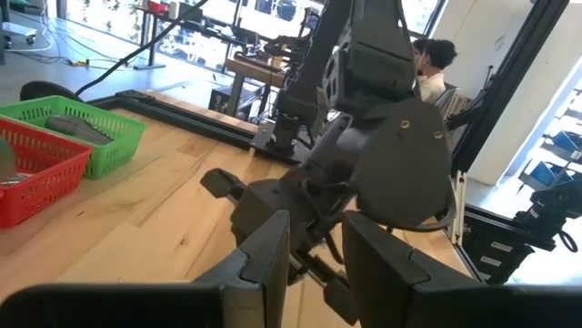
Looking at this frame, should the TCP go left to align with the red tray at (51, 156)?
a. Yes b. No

a.

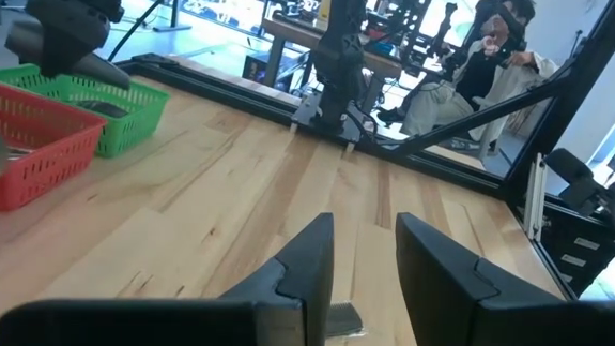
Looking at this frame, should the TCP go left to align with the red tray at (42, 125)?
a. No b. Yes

b.

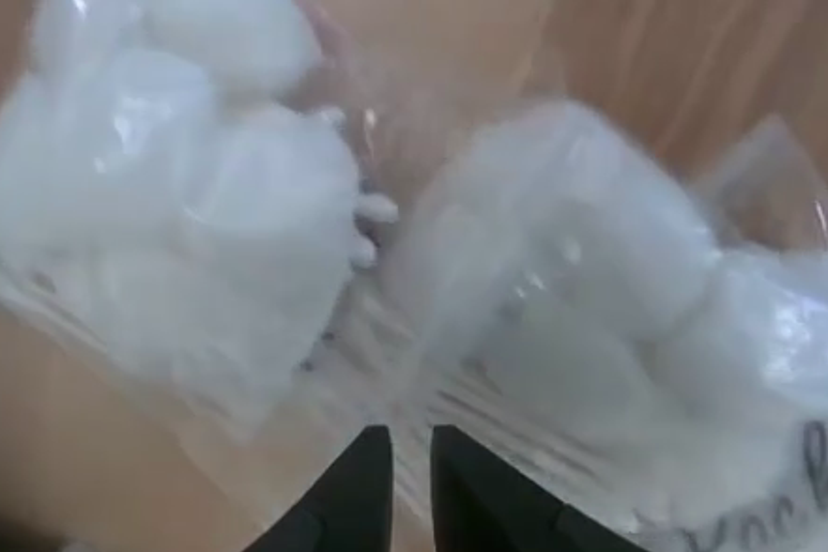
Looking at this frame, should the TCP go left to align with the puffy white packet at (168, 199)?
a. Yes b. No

a.

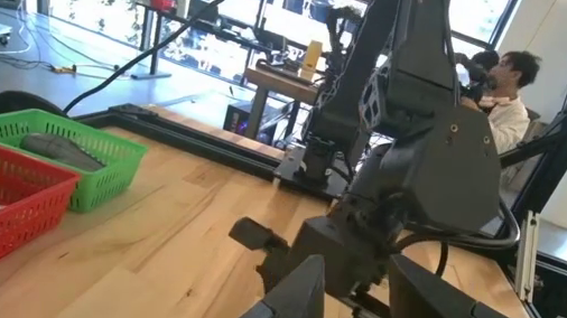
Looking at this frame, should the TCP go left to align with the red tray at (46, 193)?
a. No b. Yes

b.

